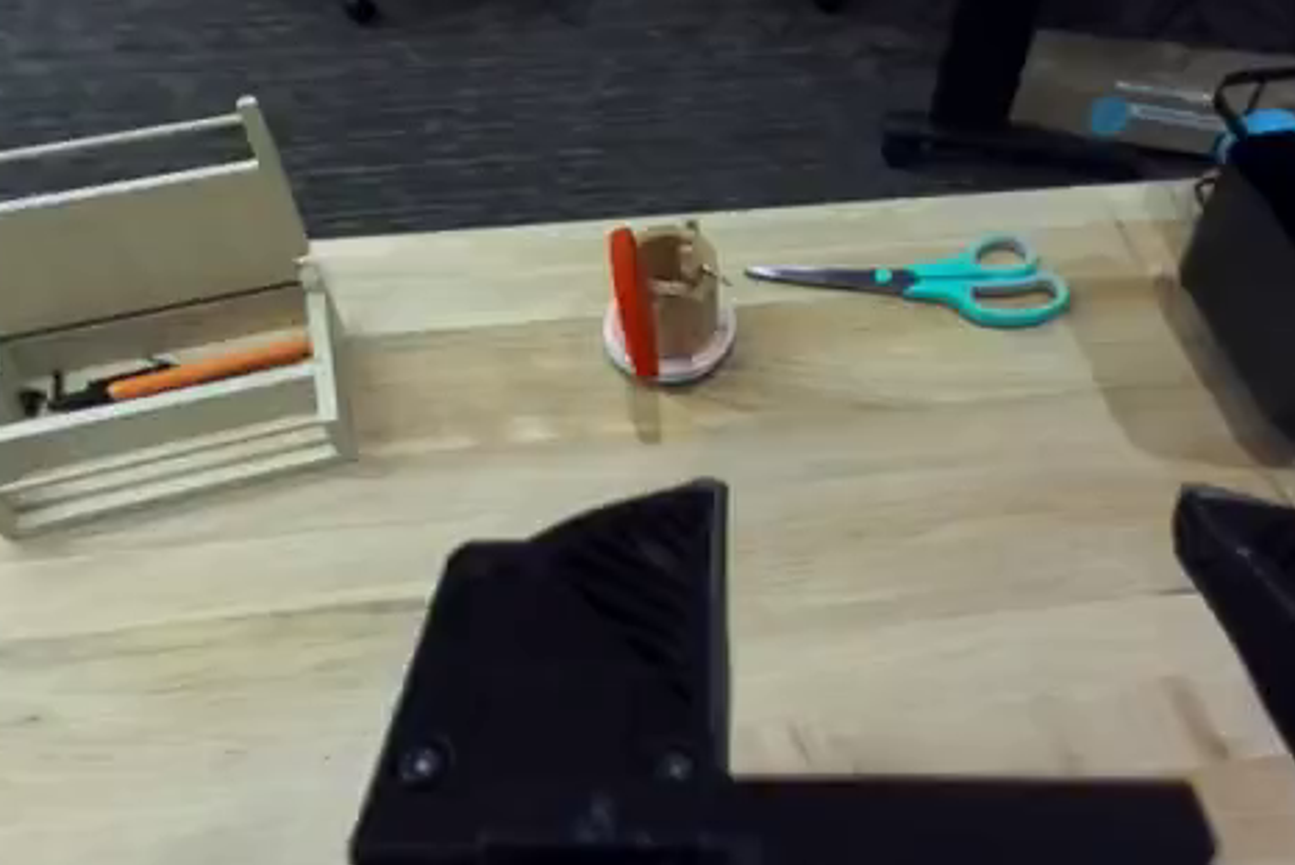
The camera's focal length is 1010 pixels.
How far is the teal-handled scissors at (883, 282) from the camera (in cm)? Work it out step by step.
Physical span ≈ 18.5 cm
Edges: (779, 282), (1062, 282)
Span in pixels = 1062 − 779 = 283 px
Depth = focal length × physical span ÷ span in pixels = 1010 × 18.5 ÷ 283 = 66.0 cm
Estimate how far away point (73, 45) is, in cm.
218.4
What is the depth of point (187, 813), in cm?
46.7
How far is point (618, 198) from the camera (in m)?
1.953
